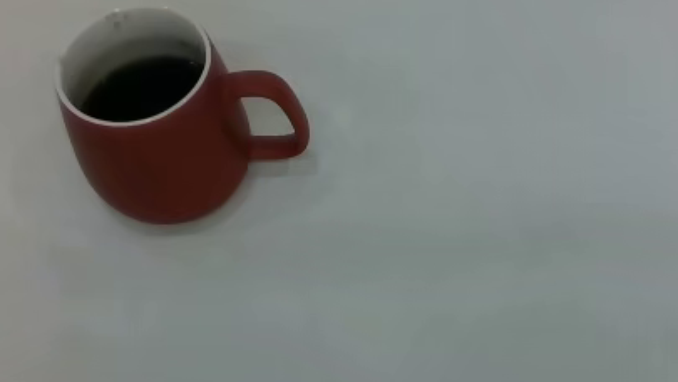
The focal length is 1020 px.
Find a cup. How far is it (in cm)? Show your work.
Position in the image: (156, 139)
Edge pixels: (110, 13), (230, 197)
Span in the image = √((230 − 110)² + (197 − 13)²) = 220 px
True span ≈ 11.7 cm
Distance from the camera = focal length × true span / span in the image = 1020 × 11.7 / 220 = 54.2 cm
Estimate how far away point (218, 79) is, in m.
0.531
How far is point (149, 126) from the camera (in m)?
0.499
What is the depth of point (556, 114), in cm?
60.3
